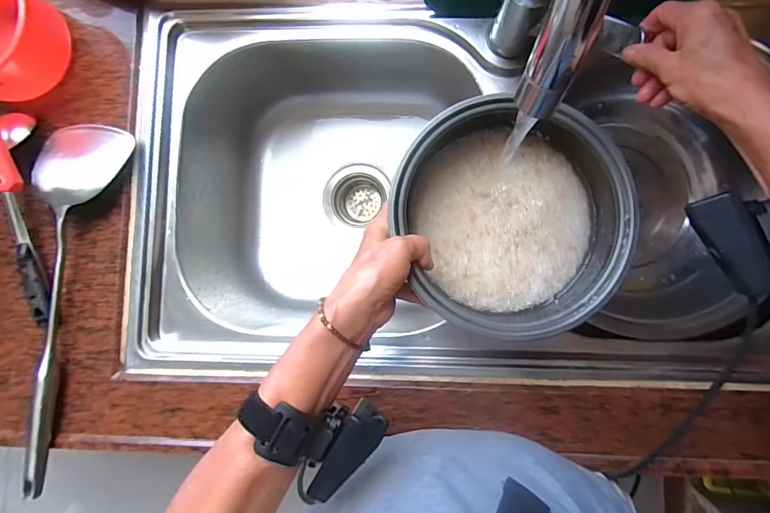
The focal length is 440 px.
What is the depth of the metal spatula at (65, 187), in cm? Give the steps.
Edges: (120, 129), (22, 497)
Physical size ≈ 41.0 cm
Apparent size = √((120 - 22)² + (497 - 129)²) = 381 px
Depth = focal length · physical size / apparent size = 440 · 41.0 / 381 = 47.3 cm
